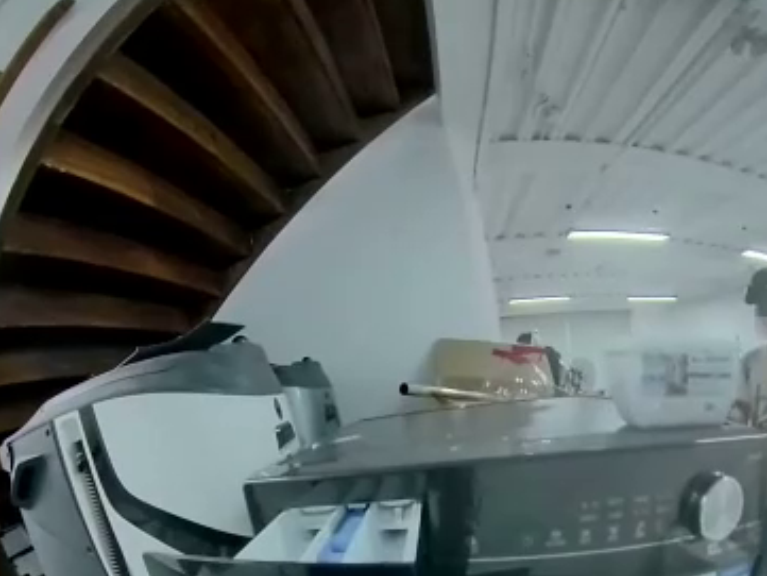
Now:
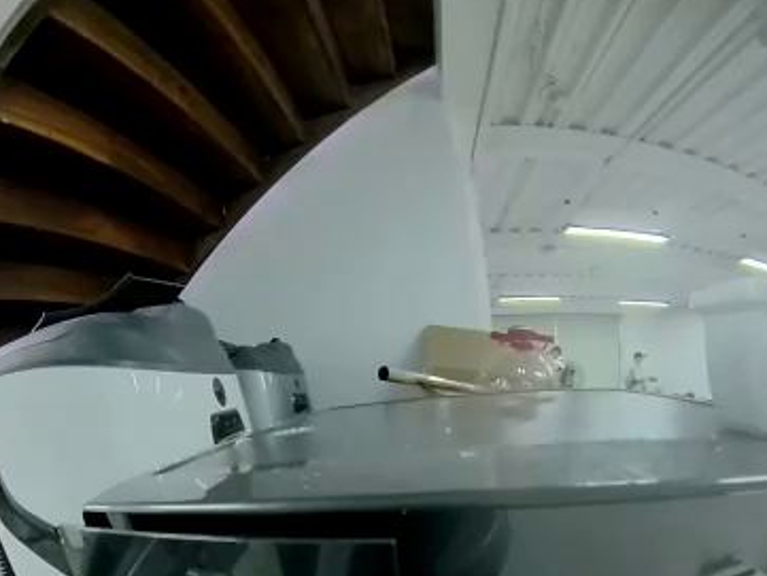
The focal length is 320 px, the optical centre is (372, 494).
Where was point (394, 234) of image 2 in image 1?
[405, 256]
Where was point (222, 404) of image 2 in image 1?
[280, 419]
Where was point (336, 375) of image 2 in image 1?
[361, 388]
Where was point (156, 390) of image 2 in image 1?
[239, 409]
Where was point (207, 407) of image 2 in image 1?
[271, 421]
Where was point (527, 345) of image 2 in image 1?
[523, 359]
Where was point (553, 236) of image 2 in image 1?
[557, 240]
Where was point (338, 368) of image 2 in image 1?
[363, 382]
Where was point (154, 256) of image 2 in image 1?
[191, 283]
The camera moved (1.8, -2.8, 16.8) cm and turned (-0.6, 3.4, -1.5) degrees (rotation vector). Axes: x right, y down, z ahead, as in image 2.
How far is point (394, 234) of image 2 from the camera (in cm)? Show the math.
In image 1: (405, 256)
Lens distortion: too large to triangulate
Depth by eye ≈ 122.9 cm
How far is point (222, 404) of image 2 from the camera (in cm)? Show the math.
In image 1: (280, 419)
Lens distortion: too large to triangulate
Depth by eye ≈ 55.0 cm
